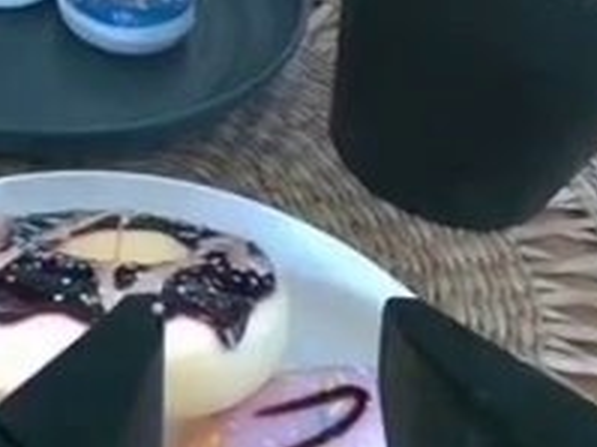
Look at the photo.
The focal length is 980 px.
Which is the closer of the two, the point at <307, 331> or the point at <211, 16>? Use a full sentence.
Between the point at <307, 331> and the point at <211, 16>, the one closer to the camera is the point at <307, 331>.
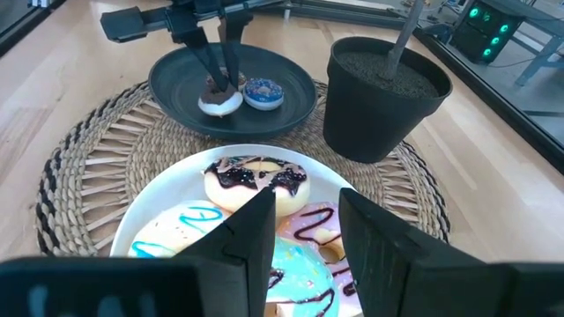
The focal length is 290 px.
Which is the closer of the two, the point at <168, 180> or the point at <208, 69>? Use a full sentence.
Between the point at <168, 180> and the point at <208, 69>, the one closer to the camera is the point at <168, 180>.
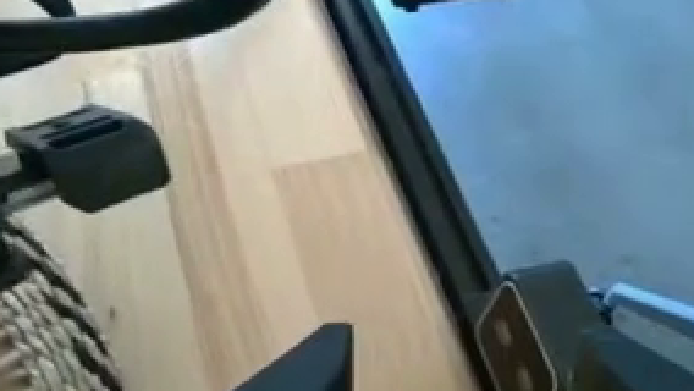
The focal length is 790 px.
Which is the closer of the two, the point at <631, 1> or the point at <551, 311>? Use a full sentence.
Between the point at <631, 1> and the point at <551, 311>, the one closer to the camera is the point at <551, 311>.
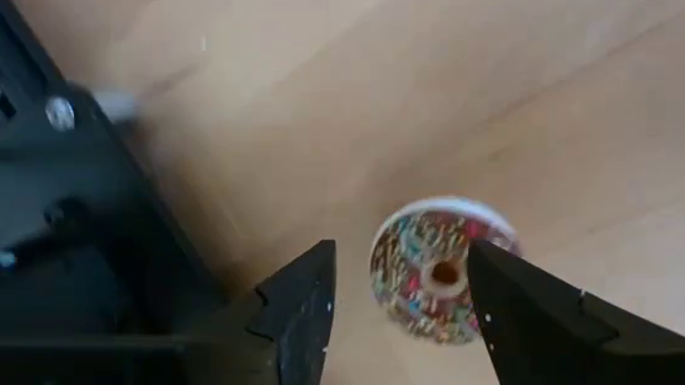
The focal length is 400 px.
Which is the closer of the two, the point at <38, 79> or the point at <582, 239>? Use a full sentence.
Between the point at <38, 79> and the point at <582, 239>, the one closer to the camera is the point at <582, 239>.
